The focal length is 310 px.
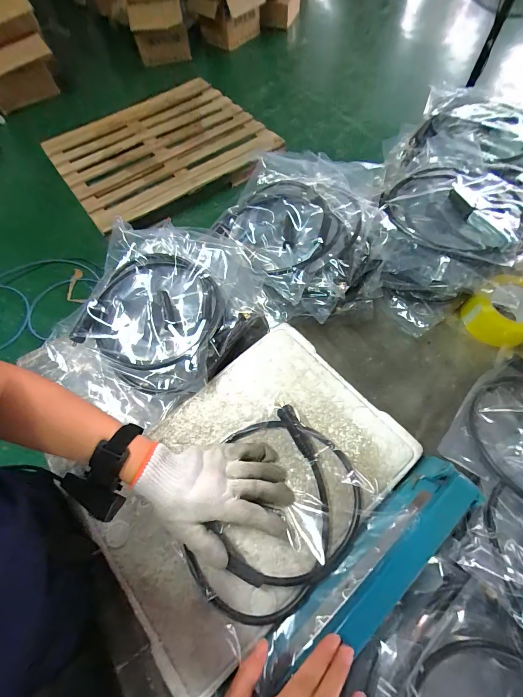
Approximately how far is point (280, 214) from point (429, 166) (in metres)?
0.310

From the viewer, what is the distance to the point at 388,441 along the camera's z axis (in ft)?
1.418

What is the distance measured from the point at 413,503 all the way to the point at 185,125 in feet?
9.214

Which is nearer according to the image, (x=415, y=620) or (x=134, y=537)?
(x=415, y=620)

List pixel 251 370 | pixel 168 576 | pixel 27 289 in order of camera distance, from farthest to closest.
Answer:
1. pixel 27 289
2. pixel 251 370
3. pixel 168 576

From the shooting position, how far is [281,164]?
60.4 centimetres

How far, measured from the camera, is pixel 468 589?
0.341m

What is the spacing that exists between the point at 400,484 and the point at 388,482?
0.66 inches

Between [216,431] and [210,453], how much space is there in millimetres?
49

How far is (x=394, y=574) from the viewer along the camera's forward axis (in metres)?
0.351

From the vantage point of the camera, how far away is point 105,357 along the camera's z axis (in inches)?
18.72

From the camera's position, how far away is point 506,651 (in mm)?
318

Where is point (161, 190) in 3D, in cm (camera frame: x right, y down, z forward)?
(-67.0, -105.9, 206.2)

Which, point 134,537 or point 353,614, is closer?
point 353,614

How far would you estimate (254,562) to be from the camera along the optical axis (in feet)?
1.245

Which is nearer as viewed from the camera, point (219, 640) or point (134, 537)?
point (219, 640)

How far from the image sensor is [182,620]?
1.186 ft

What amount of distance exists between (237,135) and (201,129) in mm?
309

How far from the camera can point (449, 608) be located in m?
0.333

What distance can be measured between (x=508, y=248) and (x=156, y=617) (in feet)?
2.306

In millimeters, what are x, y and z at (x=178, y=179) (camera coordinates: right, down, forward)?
(-545, -1106, 2009)

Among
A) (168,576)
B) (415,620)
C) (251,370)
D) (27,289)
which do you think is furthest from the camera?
(27,289)

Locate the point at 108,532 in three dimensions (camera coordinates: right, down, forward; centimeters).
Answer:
(-19.8, 23.8, 39.9)
